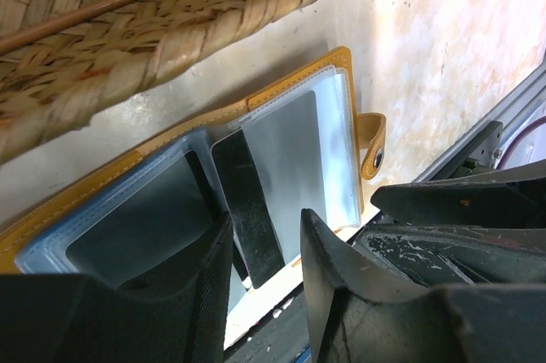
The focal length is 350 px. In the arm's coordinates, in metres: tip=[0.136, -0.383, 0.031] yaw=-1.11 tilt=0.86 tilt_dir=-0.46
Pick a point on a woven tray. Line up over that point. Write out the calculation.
Woven tray: at (170, 40)
Going straight down, the gripper lands at: (259, 212)
Gap right in the image ≈ -0.061 m
Gap up in the image ≈ 0.073 m
Image right, in the arm's axes = (cos(yaw), sin(yaw)) = (cos(-1.11), sin(-1.11)) = (0.445, -0.896)
Image up, in the arm's axes = (-sin(yaw), cos(yaw)) = (0.896, 0.445)
Move = gap right × image right + gap up × image up = -0.061 × (0.445, -0.896) + 0.073 × (0.896, 0.445) = (0.038, 0.087) m
New position = tip + move = (0.136, -0.383) + (0.038, 0.087) = (0.174, -0.296) m
Length of the move = √(0.038² + 0.087²) = 0.095 m
Lined up already (within 0.02 m)? 0.095 ≥ 0.02, so no
